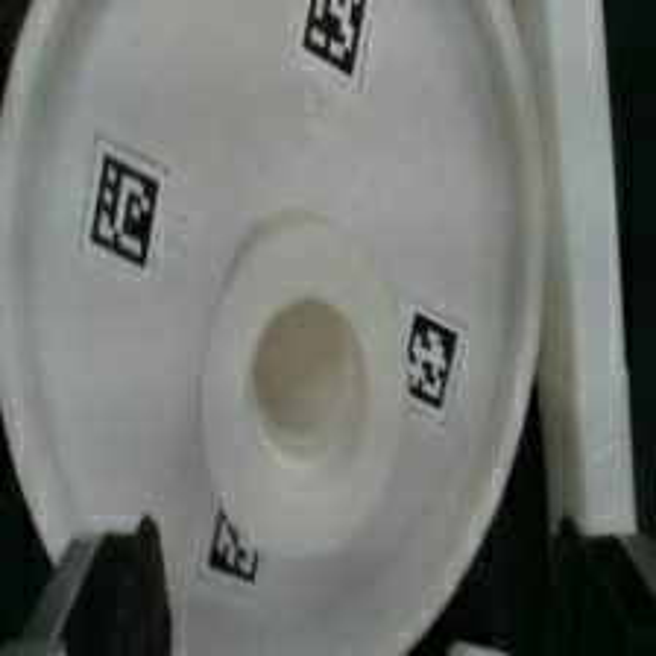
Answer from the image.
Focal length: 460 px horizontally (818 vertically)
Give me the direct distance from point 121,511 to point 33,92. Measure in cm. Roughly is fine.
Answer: 9
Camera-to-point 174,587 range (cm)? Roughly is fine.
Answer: 19
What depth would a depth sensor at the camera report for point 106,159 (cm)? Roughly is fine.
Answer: 17
